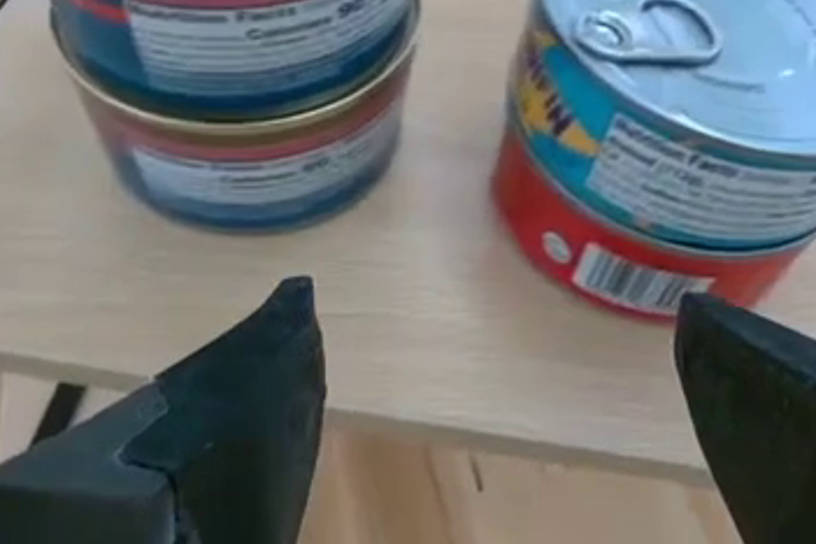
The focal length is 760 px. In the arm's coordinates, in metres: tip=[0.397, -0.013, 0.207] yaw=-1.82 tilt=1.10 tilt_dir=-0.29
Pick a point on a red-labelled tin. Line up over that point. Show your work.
Red-labelled tin: pixel (610, 261)
Spot straight below the gripper: (464, 473)
Gap right in the image ≈ 0.030 m
Gap up in the image ≈ 0.037 m
Image right, in the arm's axes = (cos(yaw), sin(yaw)) = (cos(-1.82), sin(-1.82)) = (-0.247, -0.969)
Image up, in the arm's axes = (-sin(yaw), cos(yaw)) = (0.969, -0.247)
Move = gap right · image right + gap up · image up = 0.030 · (-0.247, -0.969) + 0.037 · (0.969, -0.247) = (0.028, -0.038) m
Target = tip + move = (0.397, -0.013) + (0.028, -0.038) = (0.425, -0.051) m
Length of the move = √(0.028² + (-0.038)²) = 0.047 m
Lined up already (within 0.02 m)? 0.047 ≥ 0.02, so no
